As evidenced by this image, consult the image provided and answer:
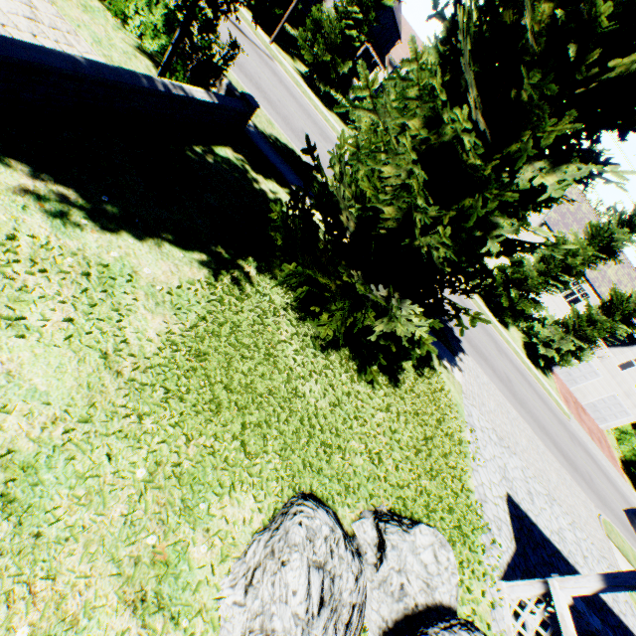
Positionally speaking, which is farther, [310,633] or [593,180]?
[593,180]

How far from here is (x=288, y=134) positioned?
12.9 meters

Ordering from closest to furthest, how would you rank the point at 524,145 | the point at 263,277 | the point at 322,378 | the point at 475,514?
the point at 524,145 < the point at 322,378 < the point at 263,277 < the point at 475,514

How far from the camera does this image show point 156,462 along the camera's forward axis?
3230mm

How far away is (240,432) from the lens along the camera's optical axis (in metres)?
4.02

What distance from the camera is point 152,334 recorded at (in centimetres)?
399

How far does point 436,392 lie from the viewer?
9.27m

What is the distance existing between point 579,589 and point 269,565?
5887mm

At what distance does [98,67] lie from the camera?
4789 mm

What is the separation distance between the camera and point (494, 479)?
8844mm

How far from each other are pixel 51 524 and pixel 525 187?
26681mm

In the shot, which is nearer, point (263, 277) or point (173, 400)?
point (173, 400)

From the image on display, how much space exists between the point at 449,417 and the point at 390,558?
5.41 meters

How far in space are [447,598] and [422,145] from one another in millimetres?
6354

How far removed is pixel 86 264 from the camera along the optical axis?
388 cm

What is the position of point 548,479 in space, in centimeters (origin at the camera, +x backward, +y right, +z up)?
(-1223, 885, -621)

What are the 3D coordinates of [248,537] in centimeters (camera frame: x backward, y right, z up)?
(-349, -76, -241)

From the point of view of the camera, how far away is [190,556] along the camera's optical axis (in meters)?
3.03

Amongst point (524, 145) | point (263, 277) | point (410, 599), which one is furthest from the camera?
point (263, 277)

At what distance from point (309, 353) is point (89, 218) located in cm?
388

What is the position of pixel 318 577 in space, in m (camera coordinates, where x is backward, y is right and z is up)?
(-3.18, 0.00, -2.60)

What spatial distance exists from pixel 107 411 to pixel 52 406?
1.45ft

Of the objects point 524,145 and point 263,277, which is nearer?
point 524,145
